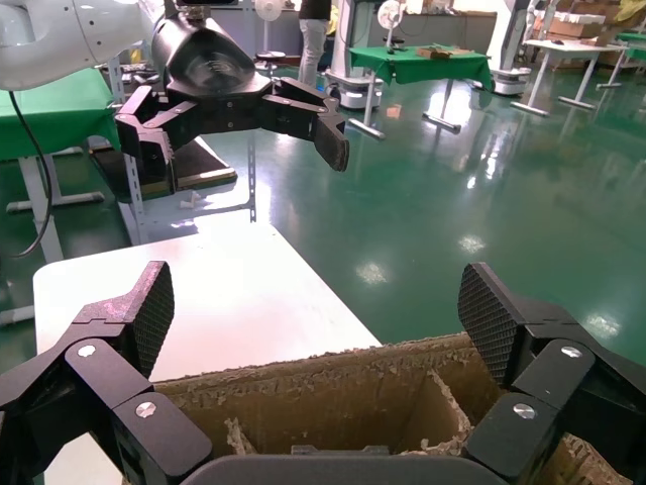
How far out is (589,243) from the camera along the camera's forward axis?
2.750 m

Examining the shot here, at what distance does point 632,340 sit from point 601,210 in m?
1.404

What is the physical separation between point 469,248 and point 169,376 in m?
2.140

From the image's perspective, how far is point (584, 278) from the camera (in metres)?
2.416

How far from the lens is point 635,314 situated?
2193 mm

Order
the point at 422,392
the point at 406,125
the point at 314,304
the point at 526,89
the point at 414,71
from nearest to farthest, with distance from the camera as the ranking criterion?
the point at 422,392 < the point at 314,304 < the point at 414,71 < the point at 406,125 < the point at 526,89

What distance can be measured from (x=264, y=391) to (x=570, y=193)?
11.541ft

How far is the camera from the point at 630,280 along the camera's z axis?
244.6 cm

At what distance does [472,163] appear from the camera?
371.0 cm

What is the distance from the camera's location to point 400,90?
5.707 m

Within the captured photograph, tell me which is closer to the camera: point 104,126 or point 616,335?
point 104,126

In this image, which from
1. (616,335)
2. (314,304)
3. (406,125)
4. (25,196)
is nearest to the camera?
(314,304)

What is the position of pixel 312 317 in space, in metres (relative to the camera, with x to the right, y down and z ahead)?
(-0.024, 0.156, 0.916)

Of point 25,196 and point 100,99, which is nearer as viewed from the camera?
point 100,99

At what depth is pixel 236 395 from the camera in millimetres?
422

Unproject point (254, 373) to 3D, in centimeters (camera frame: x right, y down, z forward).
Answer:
(-6.7, 12.8, 42.4)

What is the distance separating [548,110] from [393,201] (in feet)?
11.706

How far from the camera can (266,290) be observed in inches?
38.30

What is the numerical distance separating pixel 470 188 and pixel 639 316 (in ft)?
4.600

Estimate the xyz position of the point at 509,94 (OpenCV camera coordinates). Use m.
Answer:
(2.497, -1.998, 6.162)

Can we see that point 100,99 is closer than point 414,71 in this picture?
Yes

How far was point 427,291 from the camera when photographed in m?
2.187

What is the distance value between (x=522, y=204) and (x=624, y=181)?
1158 millimetres
